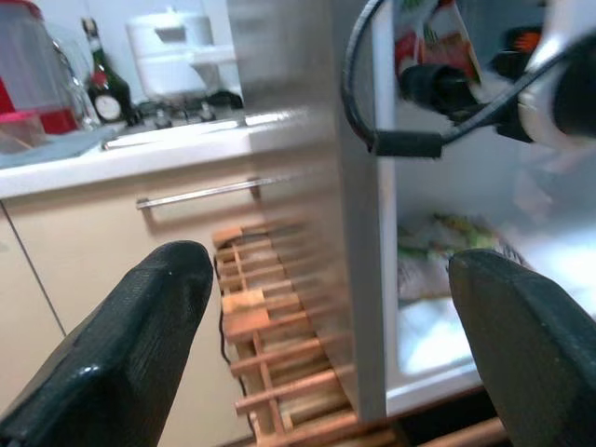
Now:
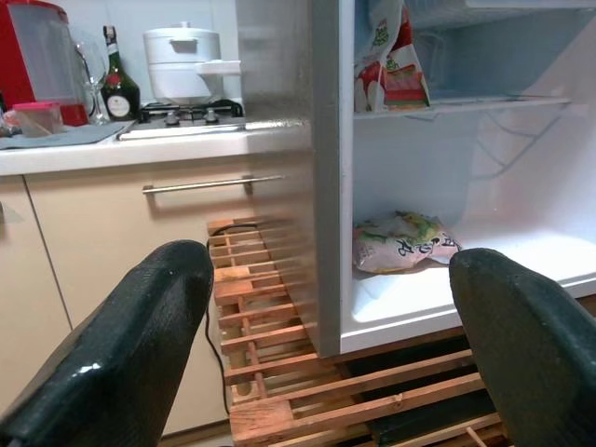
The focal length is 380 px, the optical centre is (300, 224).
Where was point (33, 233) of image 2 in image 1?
[21, 262]
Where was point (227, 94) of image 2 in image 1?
[224, 85]
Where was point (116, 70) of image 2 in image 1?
[102, 67]
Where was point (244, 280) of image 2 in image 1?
[258, 309]
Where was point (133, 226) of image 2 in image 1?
[131, 245]
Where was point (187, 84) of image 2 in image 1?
[179, 77]
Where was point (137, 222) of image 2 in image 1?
[134, 239]
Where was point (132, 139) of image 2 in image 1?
[120, 146]
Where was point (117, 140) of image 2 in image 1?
[103, 149]
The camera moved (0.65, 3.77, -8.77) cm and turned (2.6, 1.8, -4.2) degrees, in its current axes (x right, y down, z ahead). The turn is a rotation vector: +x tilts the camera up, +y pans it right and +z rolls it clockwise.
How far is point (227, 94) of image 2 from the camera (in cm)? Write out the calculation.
Same point in image 1: (224, 85)
Lens distortion: small
With the camera's turn undone = (224, 85) rotated by (-2.6, -1.8, 4.2) degrees = (223, 98)
Disparity in x = 223 − 227 = -4 px, too small to triangulate
Depth by eye ≈ 101.7 cm
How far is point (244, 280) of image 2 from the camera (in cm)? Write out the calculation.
Same point in image 1: (258, 309)
Lens distortion: small
With the camera's turn undone = (258, 309) rotated by (-2.6, -1.8, 4.2) degrees = (238, 324)
Disparity in y = 324 − 280 = 44 px
Pixels from centre = 324 − 224 = 100 px
Depth = (focal length × move down − pixels from centre × move ahead) ÷ disparity = (380 × 3.77 − 100 × (-8.77)) ÷ 44 = (1432.6 − (-877)) ÷ 44 = 2309.6 ÷ 44 = 52.5 cm
